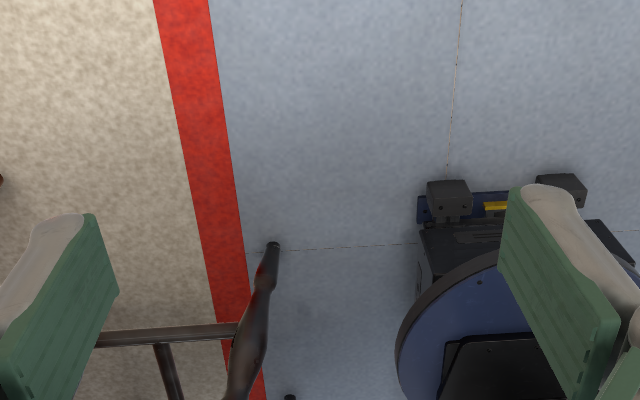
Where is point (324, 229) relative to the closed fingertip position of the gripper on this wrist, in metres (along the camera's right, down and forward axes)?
(0.012, 0.047, 0.914)

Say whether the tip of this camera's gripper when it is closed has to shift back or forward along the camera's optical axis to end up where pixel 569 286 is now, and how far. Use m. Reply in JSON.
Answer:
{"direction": "back", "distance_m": 0.033}

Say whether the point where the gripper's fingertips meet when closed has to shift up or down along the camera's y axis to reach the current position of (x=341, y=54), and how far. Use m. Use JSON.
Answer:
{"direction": "up", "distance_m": 0.239}

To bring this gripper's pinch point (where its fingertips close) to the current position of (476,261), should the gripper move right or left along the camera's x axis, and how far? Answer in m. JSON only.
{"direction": "right", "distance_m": 0.240}

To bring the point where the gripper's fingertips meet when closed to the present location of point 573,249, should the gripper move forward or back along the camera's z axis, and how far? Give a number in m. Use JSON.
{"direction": "back", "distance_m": 0.029}

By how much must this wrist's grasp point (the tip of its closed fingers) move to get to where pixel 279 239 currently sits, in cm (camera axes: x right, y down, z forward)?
(-7.4, 6.6, 92.3)

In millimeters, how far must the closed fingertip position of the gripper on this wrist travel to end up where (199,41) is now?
777

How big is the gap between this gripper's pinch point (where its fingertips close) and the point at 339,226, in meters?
0.914

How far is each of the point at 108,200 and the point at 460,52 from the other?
658mm

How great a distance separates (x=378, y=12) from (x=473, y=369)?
1.926 ft

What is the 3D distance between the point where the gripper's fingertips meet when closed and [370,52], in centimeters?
77.7

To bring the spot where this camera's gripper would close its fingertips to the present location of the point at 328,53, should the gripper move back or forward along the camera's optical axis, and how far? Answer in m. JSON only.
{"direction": "forward", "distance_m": 0.732}

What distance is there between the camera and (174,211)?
101.2 centimetres

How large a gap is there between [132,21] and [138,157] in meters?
0.232

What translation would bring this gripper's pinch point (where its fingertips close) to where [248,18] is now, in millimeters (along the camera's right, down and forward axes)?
(-104, -284, 698)

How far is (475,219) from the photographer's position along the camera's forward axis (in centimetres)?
101.1

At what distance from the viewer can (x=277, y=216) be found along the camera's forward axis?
3.379 ft

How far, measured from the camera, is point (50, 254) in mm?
114

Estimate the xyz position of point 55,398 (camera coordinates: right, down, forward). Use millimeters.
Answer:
(-51, 38, 107)

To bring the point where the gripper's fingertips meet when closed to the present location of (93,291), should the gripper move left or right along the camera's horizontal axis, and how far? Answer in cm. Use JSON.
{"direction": "left", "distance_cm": 4.8}
